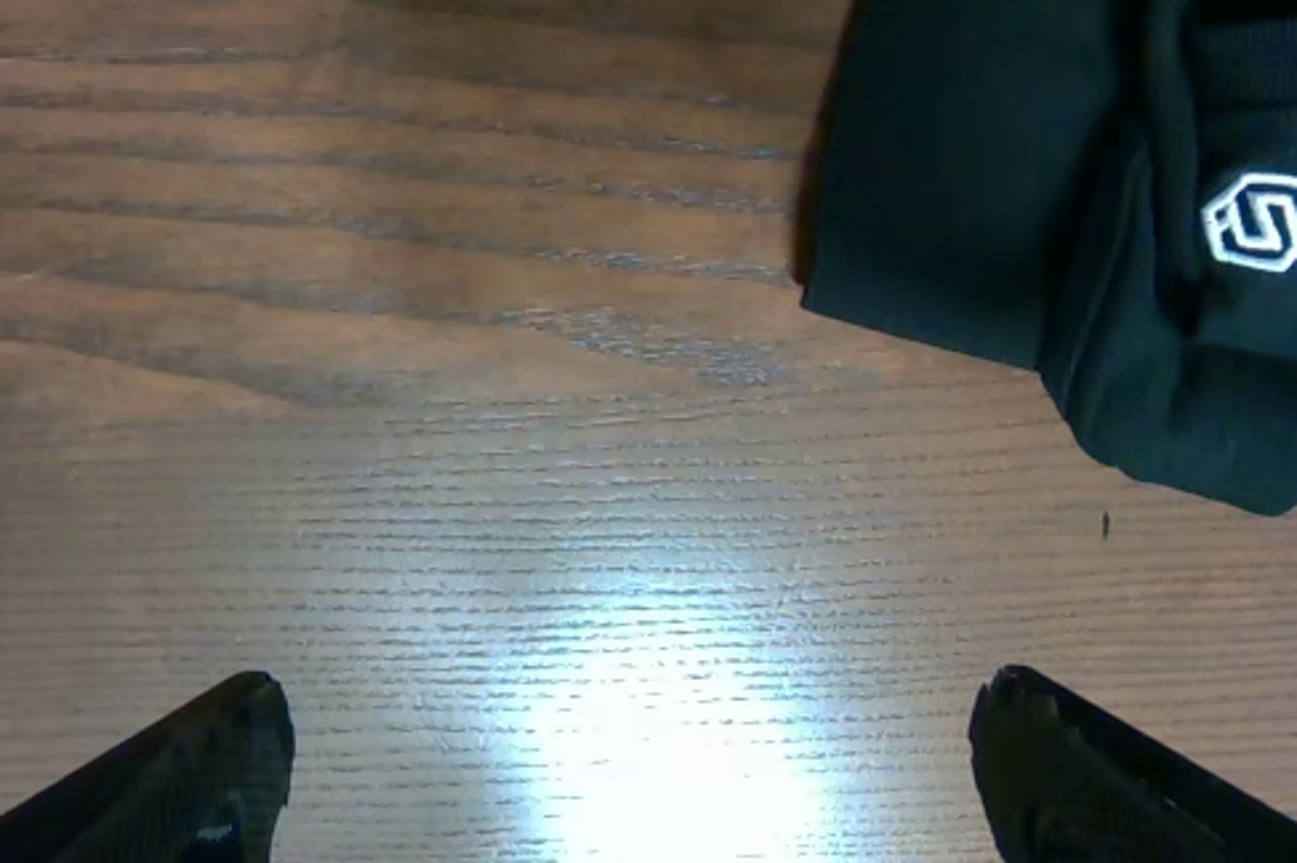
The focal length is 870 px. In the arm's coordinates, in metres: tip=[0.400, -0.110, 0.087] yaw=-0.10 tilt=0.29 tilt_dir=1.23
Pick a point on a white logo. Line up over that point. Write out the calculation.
White logo: pixel (1263, 217)
Going straight down, the gripper lands at: (599, 487)
Error right in the picture ~ 0.114 m
Error up in the picture ~ 0.058 m
Picture right, in the arm's axes = (cos(yaw), sin(yaw)) = (cos(-0.10), sin(-0.10)) = (0.995, -0.100)
Picture up, in the arm's axes = (-sin(yaw), cos(yaw)) = (0.100, 0.995)
Move = error right * picture right + error up * picture up = 0.114 * (0.995, -0.100) + 0.058 * (0.100, 0.995) = (0.119, 0.046) m
New position = tip + move = (0.400, -0.110) + (0.119, 0.046) = (0.519, -0.064) m
Distance to move = sqrt(0.119**2 + 0.046**2) = 0.128 m
Lined up to begin with (within 0.02 m)? 0.128 >= 0.02, so no
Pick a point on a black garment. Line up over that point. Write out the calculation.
Black garment: pixel (1093, 73)
Going straight down, the gripper lands at: (599, 487)
Error right in the picture ~ 0.099 m
Error up in the picture ~ 0.087 m
Picture right, in the arm's axes = (cos(yaw), sin(yaw)) = (cos(-0.10), sin(-0.10)) = (0.995, -0.100)
Picture up, in the arm's axes = (-sin(yaw), cos(yaw)) = (0.100, 0.995)
Move = error right * picture right + error up * picture up = 0.099 * (0.995, -0.100) + 0.087 * (0.100, 0.995) = (0.107, 0.077) m
New position = tip + move = (0.400, -0.110) + (0.107, 0.077) = (0.507, -0.033) m
Distance to move = sqrt(0.107**2 + 0.077**2) = 0.132 m
Lined up to begin with (within 0.02 m)? 0.132 >= 0.02, so no
